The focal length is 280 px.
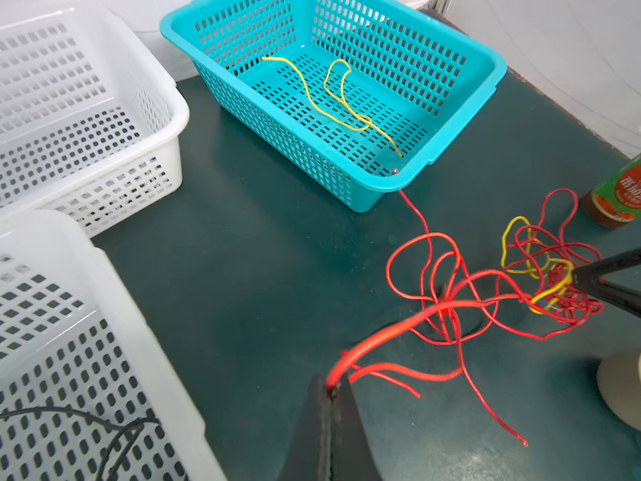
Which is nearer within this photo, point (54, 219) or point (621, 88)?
point (54, 219)

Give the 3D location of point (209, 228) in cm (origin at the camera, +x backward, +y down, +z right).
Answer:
(-33.0, -1.4, -12.8)

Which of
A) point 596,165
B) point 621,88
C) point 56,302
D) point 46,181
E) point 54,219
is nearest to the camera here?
point 54,219

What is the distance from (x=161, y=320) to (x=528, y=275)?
0.396 m

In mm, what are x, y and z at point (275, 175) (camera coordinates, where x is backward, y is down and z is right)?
(-368, -80, -58)

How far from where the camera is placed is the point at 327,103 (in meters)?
0.427

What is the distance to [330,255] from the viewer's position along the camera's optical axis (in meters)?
0.322

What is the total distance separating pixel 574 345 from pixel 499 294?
0.081 m

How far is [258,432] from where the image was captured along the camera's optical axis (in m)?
0.247

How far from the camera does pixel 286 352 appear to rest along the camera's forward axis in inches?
10.85

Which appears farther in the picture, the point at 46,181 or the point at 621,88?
the point at 621,88

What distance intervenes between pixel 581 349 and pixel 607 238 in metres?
0.149

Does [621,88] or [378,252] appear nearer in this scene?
[378,252]

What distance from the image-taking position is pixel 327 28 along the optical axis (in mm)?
447

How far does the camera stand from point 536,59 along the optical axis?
0.500 meters

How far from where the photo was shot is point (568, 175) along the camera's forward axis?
385 millimetres

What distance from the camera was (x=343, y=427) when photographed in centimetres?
7.2

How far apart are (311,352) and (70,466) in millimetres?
203

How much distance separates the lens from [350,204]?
33.2 centimetres

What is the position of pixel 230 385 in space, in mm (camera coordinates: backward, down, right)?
(-261, 123, -81)

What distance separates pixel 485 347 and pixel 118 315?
1.033 ft

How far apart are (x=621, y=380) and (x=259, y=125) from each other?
1.416ft

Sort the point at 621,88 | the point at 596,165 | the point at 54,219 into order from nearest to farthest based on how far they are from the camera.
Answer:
the point at 54,219 < the point at 596,165 < the point at 621,88
